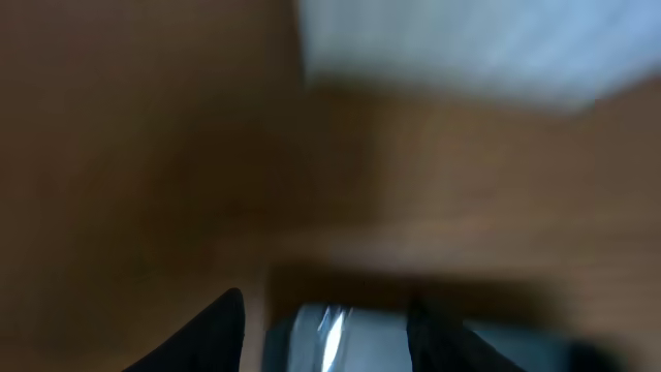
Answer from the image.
Question: What's the spatial distance between the point at <438, 146> and the point at <599, 126>? (Unit: cm) Leave out the unit.
Answer: 11.5

Question: What's the depth to the point at <26, 215>? (Unit: cm) Leave out the unit.
Answer: 22.4

Question: From where this photo was taken, how far away is the point at <438, 146>? (Unit: cm) Leave out the unit.
Answer: 23.0

